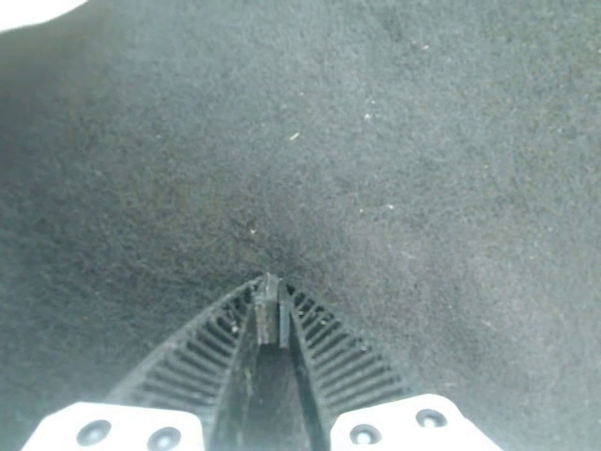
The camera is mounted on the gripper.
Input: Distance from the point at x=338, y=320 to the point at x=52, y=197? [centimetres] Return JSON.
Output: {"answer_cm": 9.4}
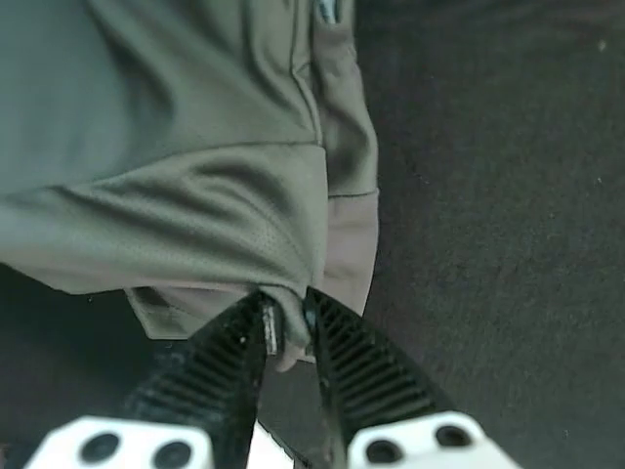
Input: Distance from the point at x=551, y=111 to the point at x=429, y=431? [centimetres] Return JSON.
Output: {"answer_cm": 14.2}
